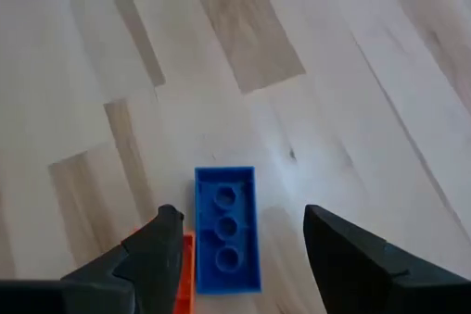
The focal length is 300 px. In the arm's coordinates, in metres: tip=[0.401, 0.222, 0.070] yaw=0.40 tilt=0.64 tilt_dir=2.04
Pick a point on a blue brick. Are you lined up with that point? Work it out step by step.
Blue brick: pixel (226, 230)
Going straight down, the gripper lands at: (237, 230)
Gap right in the picture ≈ -0.005 m
Gap up in the picture ≈ 0.000 m
Picture right, in the arm's axes = (cos(yaw), sin(yaw)) = (cos(0.40), sin(0.40)) = (0.921, 0.389)
Picture up, in the arm's axes = (-sin(yaw), cos(yaw)) = (-0.389, 0.921)
Move = gap right × picture right + gap up × picture up = -0.005 × (0.921, 0.389) + 0.000 × (-0.389, 0.921) = (-0.005, -0.002) m
New position = tip + move = (0.401, 0.222) + (-0.005, -0.002) = (0.396, 0.220) m
Length of the move = √((-0.005)² + (-0.002)²) = 0.005 m
Lined up (within 0.02 m)? 0.005 < 0.02, so yes
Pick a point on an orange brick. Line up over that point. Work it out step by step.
Orange brick: pixel (187, 279)
Going straight down, the gripper lands at: (237, 230)
Gap right in the picture ≈ -0.026 m
Gap up in the picture ≈ -0.025 m
Picture right, in the arm's axes = (cos(yaw), sin(yaw)) = (cos(0.40), sin(0.40)) = (0.921, 0.389)
Picture up, in the arm's axes = (-sin(yaw), cos(yaw)) = (-0.389, 0.921)
Move = gap right × picture right + gap up × picture up = -0.026 × (0.921, 0.389) + (-0.025) × (-0.389, 0.921) = (-0.014, -0.033) m
New position = tip + move = (0.401, 0.222) + (-0.014, -0.033) = (0.387, 0.189) m
Length of the move = √((-0.014)² + (-0.033)²) = 0.036 m
Lined up to begin with (within 0.02 m)? 0.036 ≥ 0.02, so no
